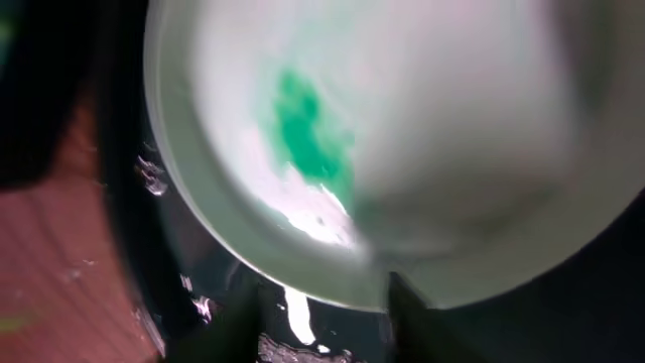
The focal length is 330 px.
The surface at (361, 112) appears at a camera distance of 14.0cm.
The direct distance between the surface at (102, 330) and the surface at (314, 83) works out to 18.9cm.
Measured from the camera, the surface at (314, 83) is 14.4cm away.
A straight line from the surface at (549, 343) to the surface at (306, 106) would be 13.6cm long.
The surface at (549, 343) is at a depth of 12.5cm.
